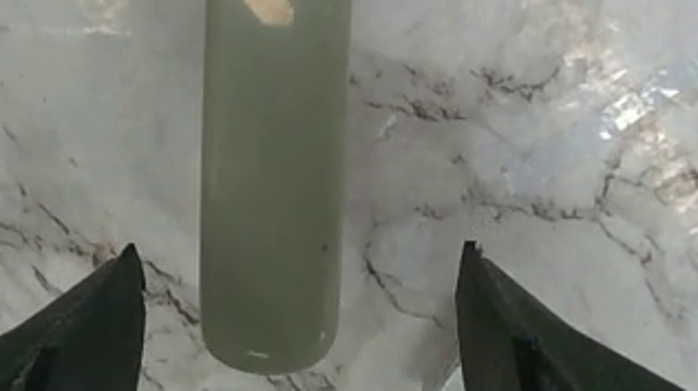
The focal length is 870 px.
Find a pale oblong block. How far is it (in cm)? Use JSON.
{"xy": [275, 100], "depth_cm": 15.6}
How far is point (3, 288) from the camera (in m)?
0.23
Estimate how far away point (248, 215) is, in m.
0.16
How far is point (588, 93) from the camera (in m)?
0.21
